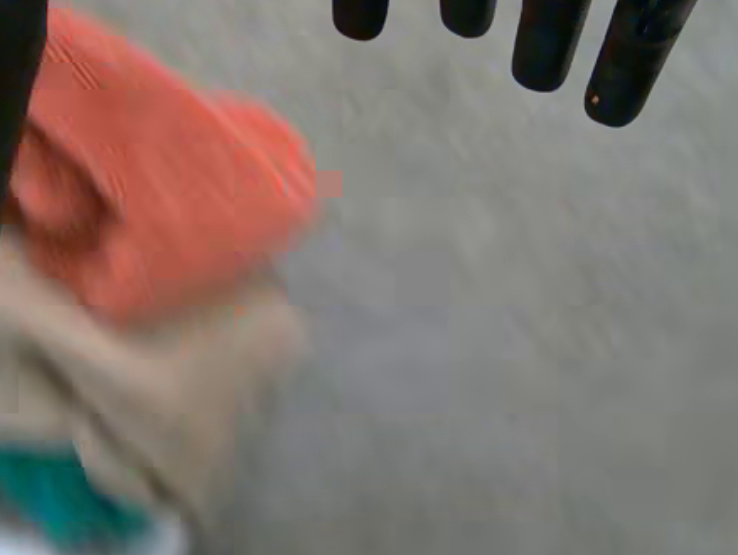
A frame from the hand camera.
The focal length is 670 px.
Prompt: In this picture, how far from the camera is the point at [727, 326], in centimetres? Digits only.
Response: 75.5

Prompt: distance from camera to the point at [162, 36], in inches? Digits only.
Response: 24.7

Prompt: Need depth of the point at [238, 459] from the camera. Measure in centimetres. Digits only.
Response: 80.6

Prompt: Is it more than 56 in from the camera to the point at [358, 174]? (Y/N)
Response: N

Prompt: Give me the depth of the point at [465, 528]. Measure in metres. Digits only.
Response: 0.851

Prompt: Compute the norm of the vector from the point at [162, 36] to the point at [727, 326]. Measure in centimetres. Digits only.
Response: 67.4

